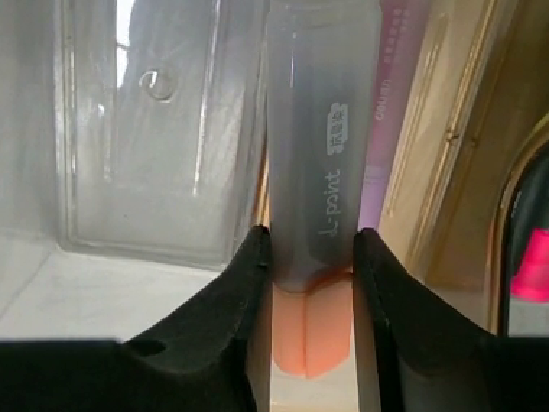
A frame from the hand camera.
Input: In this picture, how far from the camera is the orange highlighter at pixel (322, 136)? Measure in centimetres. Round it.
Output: 11 centimetres.
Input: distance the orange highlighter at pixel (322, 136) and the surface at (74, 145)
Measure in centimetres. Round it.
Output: 12 centimetres.
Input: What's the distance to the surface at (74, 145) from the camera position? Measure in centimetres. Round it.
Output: 21 centimetres.
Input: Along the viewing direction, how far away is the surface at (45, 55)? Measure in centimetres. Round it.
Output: 19 centimetres.
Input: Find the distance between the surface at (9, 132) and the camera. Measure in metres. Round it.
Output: 0.20 metres.
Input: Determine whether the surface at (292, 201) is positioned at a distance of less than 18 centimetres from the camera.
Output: Yes.
